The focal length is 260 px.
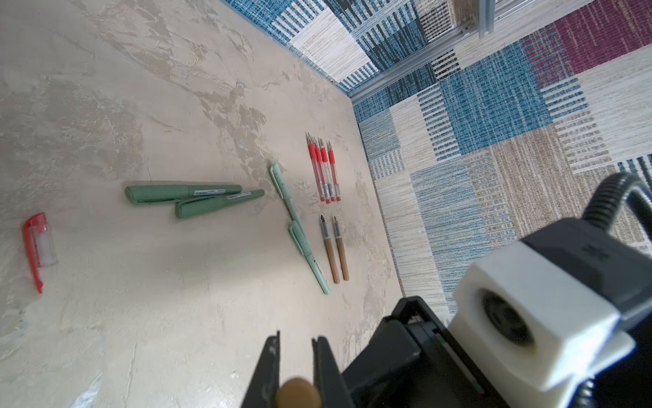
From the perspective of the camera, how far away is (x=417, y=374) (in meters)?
0.143

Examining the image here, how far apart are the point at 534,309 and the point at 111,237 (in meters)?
0.273

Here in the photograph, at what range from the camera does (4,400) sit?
133 mm

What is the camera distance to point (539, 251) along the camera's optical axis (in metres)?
0.093

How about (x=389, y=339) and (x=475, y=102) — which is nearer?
(x=389, y=339)

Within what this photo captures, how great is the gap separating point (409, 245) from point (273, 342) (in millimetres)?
808

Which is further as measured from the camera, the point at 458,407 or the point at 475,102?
the point at 475,102

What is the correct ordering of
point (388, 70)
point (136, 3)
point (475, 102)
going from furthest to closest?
1. point (388, 70)
2. point (475, 102)
3. point (136, 3)

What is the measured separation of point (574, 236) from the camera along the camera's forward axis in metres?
0.095

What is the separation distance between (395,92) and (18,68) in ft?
2.804

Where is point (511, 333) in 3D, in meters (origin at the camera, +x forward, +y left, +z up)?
(0.096, -0.063, -0.042)

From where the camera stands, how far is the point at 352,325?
50.6cm

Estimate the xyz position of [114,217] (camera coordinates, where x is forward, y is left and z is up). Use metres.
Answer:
(0.206, 0.187, -0.011)

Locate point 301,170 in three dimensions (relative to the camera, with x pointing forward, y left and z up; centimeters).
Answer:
(49.1, 5.0, 6.1)

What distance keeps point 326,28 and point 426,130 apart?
404 millimetres

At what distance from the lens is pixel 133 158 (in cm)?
23.1

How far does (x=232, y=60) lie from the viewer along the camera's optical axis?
39.8 cm

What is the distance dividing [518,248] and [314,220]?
39.9cm

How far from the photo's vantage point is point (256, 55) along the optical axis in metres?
0.459

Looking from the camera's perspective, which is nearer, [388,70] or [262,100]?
[262,100]

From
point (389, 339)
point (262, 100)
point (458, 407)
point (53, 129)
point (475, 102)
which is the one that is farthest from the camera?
point (475, 102)

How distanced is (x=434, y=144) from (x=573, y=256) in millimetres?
774

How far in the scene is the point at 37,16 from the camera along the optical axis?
19.2cm
